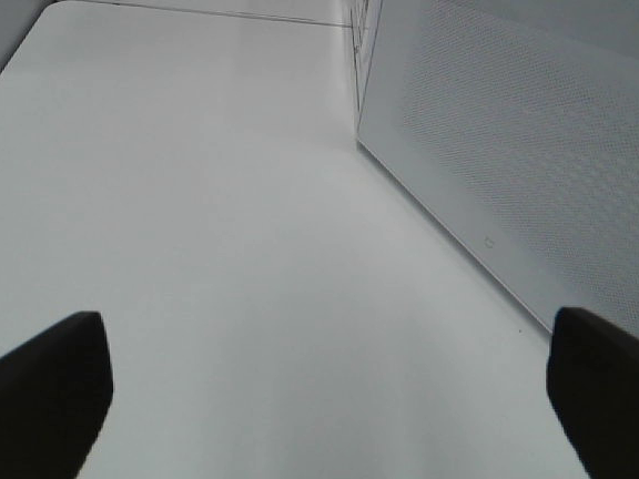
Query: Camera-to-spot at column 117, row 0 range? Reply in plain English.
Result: Its depth is about 699 mm.
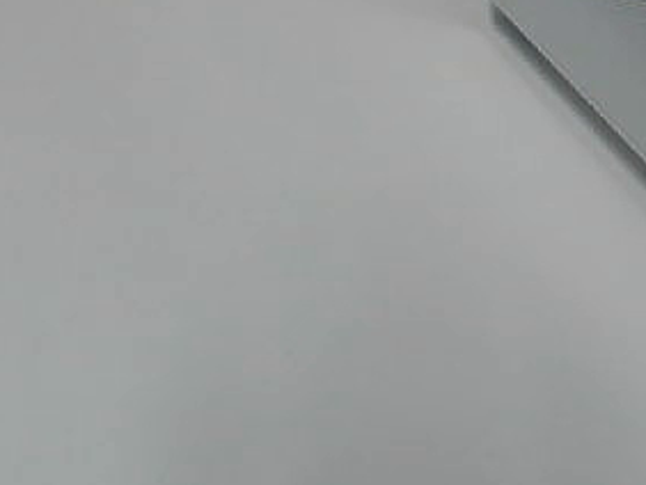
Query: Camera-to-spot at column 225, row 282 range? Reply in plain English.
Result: Its depth is about 413 mm.
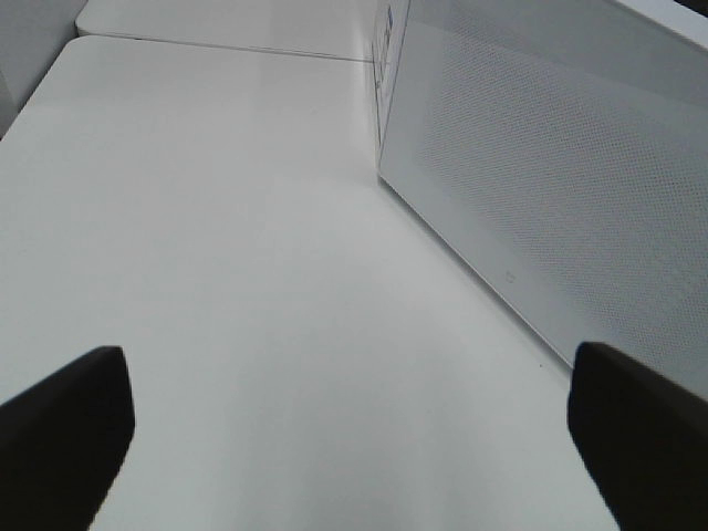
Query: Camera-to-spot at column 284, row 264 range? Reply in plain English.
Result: Its depth is about 465 mm.
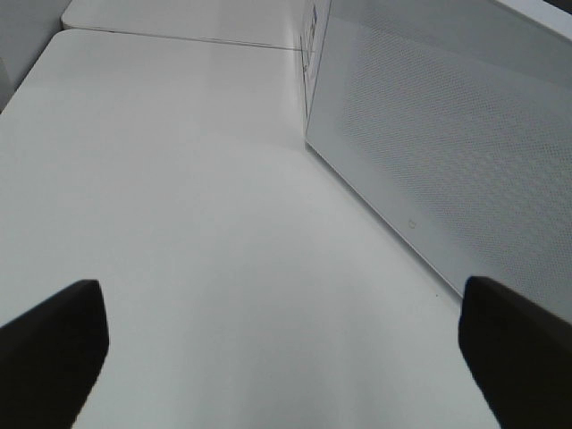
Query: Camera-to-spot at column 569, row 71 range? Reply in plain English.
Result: Its depth is about 260 mm.
